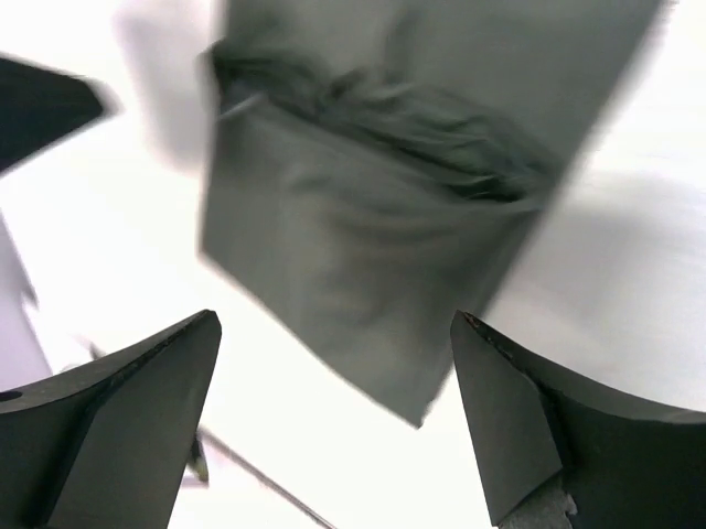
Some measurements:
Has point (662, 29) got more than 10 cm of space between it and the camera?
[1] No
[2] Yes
2
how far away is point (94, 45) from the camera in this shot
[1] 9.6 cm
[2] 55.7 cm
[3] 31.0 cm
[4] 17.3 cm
3
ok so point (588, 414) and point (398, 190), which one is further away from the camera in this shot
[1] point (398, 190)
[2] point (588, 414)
1
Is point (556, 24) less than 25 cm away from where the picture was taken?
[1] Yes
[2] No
1
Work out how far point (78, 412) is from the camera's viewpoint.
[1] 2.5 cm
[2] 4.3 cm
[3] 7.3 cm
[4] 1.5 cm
3
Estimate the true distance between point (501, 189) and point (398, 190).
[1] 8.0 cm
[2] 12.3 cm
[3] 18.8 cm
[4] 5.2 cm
4
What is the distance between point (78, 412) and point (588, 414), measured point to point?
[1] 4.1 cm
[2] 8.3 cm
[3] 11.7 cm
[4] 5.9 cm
2
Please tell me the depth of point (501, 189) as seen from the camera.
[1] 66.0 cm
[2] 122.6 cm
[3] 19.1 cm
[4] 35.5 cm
3
